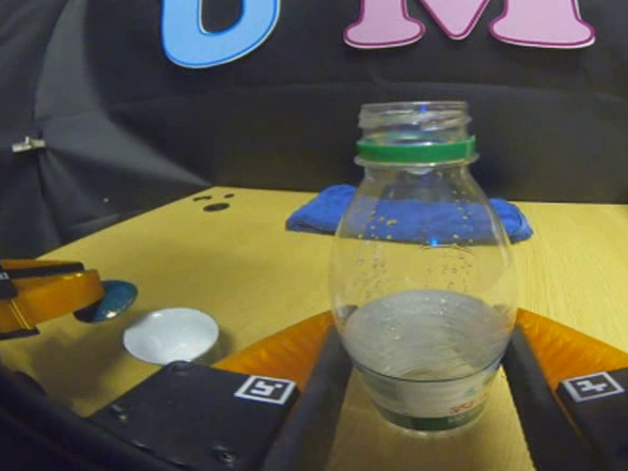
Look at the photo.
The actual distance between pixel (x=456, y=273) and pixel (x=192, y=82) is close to 31.7 inches.
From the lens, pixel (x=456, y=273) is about 3.6 inches away.
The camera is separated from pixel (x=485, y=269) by 3.6 inches.
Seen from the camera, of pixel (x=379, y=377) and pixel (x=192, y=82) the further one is pixel (x=192, y=82).
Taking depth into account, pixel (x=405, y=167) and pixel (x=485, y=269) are 1.6 inches apart.
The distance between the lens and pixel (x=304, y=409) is 3.2 inches.
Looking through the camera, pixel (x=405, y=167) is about 3.5 inches away.
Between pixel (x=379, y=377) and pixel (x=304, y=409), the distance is 1.5 inches.
